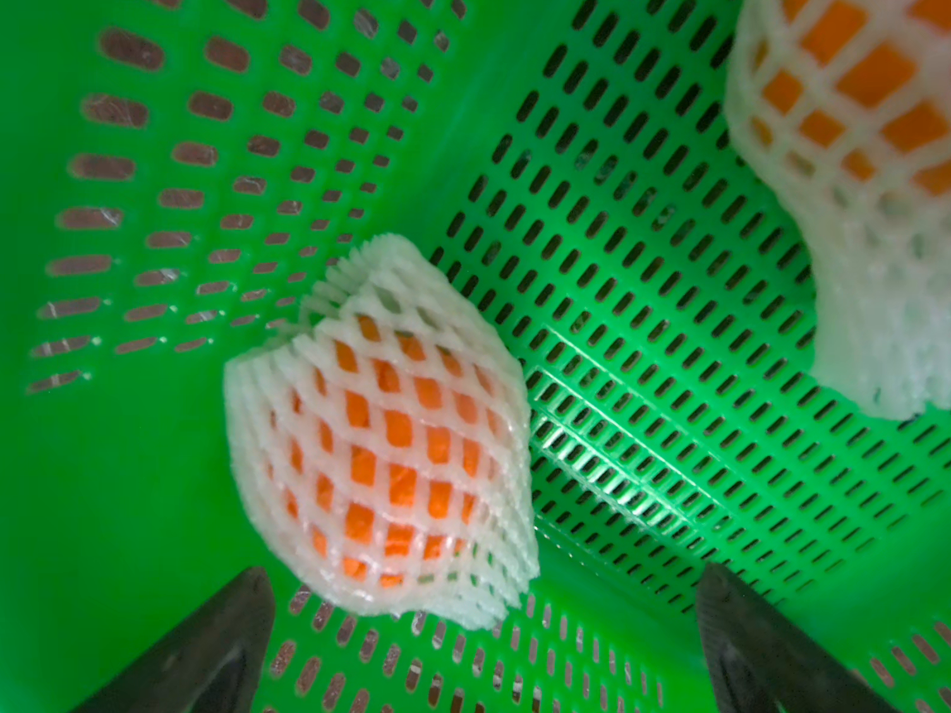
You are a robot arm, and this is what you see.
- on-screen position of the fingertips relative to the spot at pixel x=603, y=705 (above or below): above
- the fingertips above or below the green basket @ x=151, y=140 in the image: below
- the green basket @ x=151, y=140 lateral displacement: left 2 in
